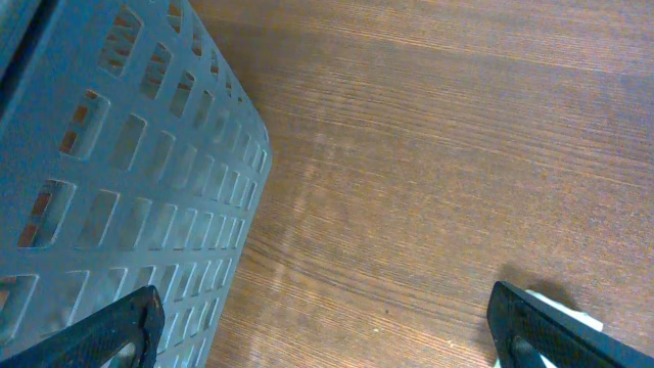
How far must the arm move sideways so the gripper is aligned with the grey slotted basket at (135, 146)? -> 0.091 meters to the left
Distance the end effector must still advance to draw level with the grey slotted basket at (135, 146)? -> 0.078 meters
